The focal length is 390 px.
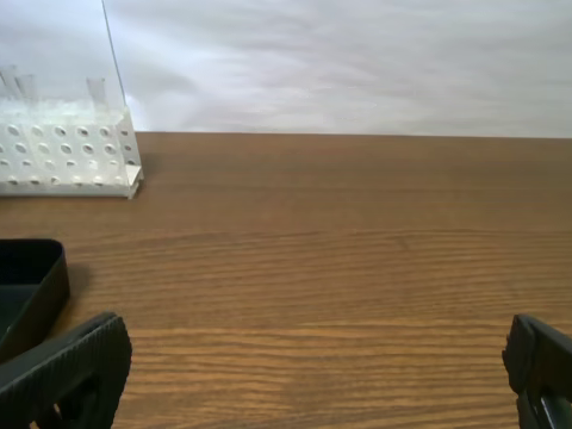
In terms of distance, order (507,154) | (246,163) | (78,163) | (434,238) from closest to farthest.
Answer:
(434,238)
(78,163)
(246,163)
(507,154)

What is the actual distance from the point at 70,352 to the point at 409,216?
0.40 meters

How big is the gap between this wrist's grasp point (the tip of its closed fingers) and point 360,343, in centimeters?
21.1

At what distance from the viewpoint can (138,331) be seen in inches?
11.89

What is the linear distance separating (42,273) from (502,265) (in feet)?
1.35

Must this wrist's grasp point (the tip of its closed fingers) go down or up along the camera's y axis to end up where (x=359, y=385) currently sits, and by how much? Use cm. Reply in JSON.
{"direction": "down", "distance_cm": 8.8}

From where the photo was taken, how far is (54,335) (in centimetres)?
29.9

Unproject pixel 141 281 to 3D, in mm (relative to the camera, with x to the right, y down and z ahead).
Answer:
(-124, 58, 346)

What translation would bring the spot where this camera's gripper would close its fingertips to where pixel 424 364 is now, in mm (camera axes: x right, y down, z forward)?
(93, 80, 179)

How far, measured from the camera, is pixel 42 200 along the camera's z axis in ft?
1.48

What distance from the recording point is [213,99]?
59.2 centimetres

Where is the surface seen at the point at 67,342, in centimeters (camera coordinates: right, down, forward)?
(-4.4, 2.6, 8.2)

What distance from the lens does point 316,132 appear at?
0.63 meters

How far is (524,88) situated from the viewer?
589 mm

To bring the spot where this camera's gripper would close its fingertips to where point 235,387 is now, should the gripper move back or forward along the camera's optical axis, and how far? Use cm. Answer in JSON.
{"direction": "forward", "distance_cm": 16.6}

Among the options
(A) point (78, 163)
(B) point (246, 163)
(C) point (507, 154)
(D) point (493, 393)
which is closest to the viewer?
(D) point (493, 393)

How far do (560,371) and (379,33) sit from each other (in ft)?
1.83

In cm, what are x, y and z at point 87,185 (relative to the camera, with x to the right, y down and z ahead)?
(-21.5, -3.2, 44.2)

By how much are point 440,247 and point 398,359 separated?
0.15 metres

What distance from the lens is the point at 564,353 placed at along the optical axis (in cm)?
7.0

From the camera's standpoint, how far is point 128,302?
32.6 centimetres

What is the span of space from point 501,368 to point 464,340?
32 millimetres

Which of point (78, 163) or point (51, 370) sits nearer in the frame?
point (51, 370)

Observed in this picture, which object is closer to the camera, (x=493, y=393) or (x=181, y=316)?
(x=493, y=393)

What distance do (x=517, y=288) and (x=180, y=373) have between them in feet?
0.97

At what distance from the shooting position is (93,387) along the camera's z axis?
0.09 metres

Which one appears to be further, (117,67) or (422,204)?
(117,67)
